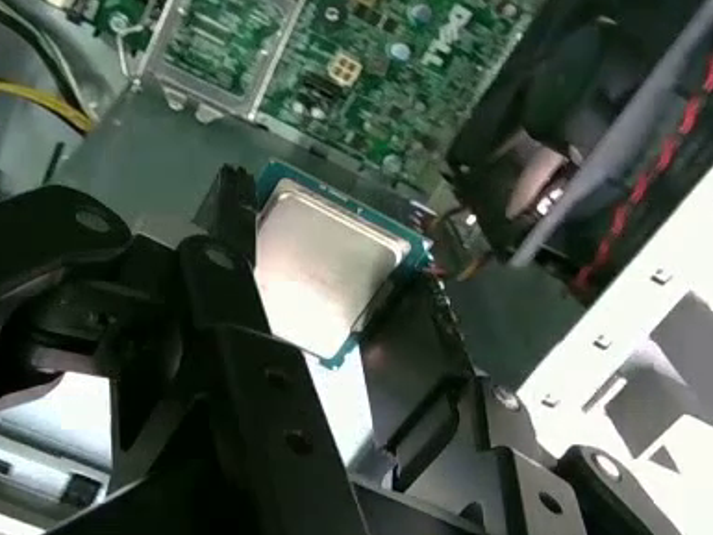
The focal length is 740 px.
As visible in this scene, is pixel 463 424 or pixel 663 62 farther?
pixel 663 62

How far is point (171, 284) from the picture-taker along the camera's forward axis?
106 mm

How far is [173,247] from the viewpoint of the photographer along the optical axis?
11.7cm

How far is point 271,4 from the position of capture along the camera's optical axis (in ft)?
0.99

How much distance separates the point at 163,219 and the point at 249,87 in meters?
0.19

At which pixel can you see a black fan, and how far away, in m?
(619, 71), 0.210 m

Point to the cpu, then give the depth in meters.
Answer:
(325,261), 0.150 meters

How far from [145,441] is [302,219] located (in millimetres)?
62

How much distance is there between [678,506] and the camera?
476 mm

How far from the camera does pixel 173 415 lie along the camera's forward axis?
92 millimetres

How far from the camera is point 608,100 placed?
21.1 centimetres

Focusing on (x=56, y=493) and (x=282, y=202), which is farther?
(x=56, y=493)

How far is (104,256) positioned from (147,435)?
0.03 meters

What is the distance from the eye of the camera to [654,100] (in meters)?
0.18

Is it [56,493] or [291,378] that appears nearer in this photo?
[291,378]

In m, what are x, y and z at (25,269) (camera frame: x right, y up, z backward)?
(-0.041, 0.000, -0.087)

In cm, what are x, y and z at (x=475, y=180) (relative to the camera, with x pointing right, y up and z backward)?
(4.0, 2.9, -25.9)

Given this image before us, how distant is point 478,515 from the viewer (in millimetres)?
99

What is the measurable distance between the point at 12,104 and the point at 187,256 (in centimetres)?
26.1

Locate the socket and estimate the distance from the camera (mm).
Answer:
(223,24), 304 mm
